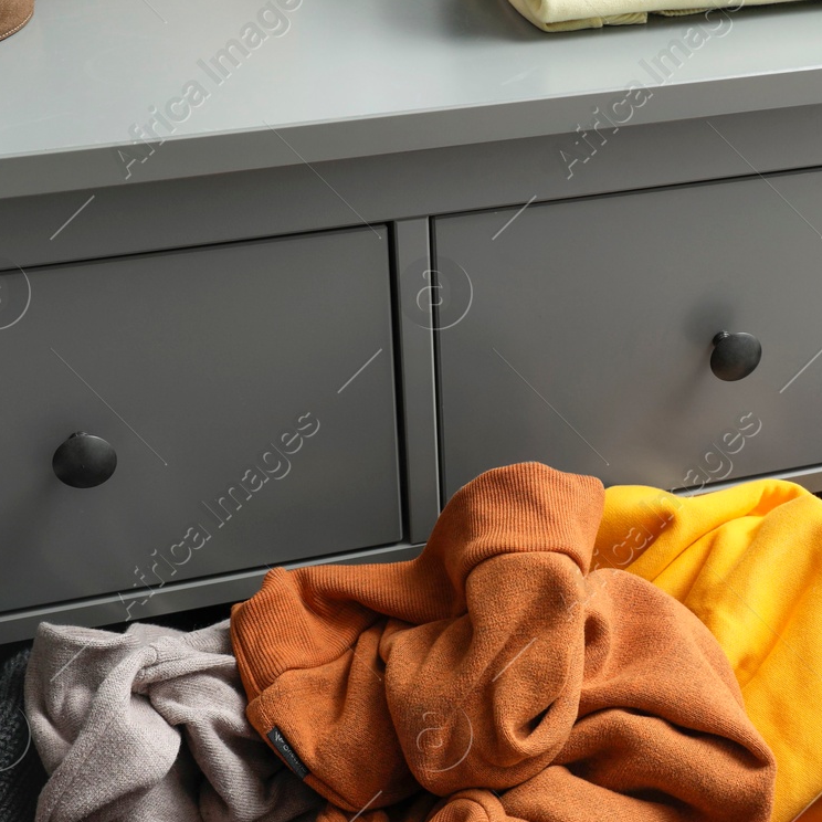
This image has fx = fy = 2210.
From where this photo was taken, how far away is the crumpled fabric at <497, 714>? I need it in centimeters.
163 cm

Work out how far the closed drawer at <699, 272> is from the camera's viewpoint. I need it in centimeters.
187 cm

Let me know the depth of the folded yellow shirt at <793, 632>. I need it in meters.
1.79 m

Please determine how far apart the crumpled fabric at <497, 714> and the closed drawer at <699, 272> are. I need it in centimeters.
45 cm

